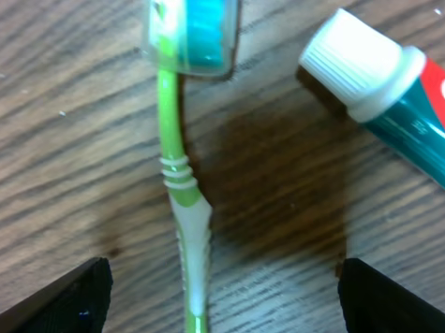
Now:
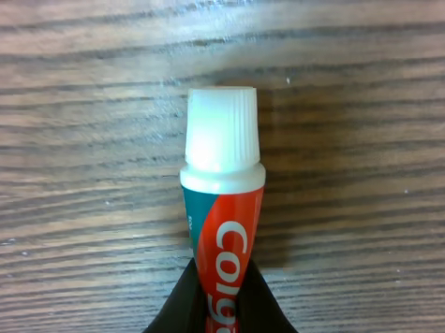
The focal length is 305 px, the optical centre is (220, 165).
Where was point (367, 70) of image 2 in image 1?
out of view
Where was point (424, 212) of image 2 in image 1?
out of view
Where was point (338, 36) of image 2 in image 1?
out of view
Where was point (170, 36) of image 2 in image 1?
[305, 21]
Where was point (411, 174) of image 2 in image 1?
out of view
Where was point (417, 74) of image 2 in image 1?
out of view
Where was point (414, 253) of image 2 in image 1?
out of view
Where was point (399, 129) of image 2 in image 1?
out of view
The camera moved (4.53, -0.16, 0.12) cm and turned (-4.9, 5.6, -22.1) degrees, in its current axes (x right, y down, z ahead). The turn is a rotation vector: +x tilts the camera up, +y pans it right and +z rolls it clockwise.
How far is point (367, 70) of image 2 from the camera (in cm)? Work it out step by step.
Same point in image 1: out of view, so can't triangulate
Depth ~ 8.4 cm
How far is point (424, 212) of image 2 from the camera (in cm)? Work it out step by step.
Same point in image 1: out of view, so can't triangulate
Depth ~ 9.3 cm
